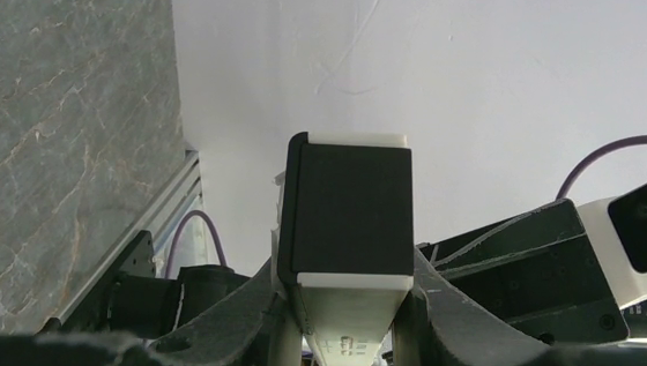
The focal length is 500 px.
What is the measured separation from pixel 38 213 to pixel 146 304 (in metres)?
0.15

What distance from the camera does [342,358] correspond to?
0.14 metres

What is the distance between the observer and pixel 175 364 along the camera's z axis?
0.04m

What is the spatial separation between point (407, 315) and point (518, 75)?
67.1 centimetres

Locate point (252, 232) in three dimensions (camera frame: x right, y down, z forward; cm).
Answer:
(-11.6, 8.3, 83.9)

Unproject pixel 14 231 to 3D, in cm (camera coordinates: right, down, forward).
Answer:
(-22.8, 3.6, 38.1)

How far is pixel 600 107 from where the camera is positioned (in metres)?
0.69

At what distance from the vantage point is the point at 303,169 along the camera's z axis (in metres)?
0.09

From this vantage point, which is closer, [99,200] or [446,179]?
[99,200]

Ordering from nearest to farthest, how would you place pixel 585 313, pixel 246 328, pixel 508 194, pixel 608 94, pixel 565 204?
pixel 246 328, pixel 585 313, pixel 565 204, pixel 608 94, pixel 508 194

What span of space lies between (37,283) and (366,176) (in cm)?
41.1

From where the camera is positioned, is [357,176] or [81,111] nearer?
[357,176]

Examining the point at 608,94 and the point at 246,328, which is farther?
the point at 608,94

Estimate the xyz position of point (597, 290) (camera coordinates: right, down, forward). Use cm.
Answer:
(13.4, 5.3, 23.4)

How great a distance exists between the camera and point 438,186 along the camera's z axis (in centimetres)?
77.0

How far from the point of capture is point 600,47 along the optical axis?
65.9 centimetres

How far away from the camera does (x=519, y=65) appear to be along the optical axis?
2.229 feet

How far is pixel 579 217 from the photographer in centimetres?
25.5

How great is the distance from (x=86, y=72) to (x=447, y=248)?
367mm

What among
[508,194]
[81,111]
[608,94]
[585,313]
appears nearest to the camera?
[585,313]

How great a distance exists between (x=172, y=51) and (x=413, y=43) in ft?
1.06

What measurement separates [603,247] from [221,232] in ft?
2.20

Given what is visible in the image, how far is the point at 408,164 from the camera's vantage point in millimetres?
89
